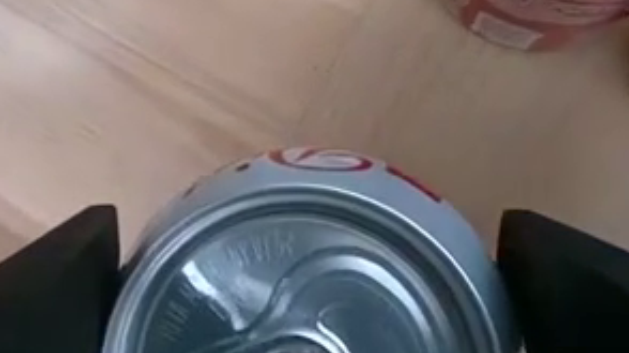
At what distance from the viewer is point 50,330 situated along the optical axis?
76mm

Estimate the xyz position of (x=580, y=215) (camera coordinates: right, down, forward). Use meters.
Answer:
(0.078, 0.011, 0.213)

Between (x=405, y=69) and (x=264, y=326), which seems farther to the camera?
(x=405, y=69)

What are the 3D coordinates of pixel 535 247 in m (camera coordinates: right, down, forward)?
(0.030, 0.009, 0.098)

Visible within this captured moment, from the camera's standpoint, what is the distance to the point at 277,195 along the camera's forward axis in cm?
9.9

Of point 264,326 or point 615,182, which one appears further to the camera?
point 615,182

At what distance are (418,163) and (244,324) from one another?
0.126m

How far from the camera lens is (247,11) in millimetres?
262

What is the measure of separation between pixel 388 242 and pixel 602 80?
14.2 centimetres

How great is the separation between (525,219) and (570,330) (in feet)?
0.060

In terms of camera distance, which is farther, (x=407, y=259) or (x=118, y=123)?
(x=118, y=123)

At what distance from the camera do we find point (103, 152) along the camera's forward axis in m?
0.264

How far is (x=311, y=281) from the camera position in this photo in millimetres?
99

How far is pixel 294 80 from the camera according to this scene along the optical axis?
0.260 metres

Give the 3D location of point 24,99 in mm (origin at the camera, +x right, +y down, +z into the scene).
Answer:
(-116, -31, 266)

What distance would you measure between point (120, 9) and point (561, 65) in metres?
0.163

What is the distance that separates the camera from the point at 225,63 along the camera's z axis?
262mm

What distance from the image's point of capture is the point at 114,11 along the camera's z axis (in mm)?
265

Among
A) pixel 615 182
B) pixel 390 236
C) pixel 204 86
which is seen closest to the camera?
pixel 390 236

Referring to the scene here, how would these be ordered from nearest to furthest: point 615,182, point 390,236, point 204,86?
point 390,236
point 615,182
point 204,86

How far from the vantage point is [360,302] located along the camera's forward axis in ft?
0.325

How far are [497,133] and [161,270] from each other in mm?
142

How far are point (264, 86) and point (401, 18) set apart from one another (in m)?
0.066
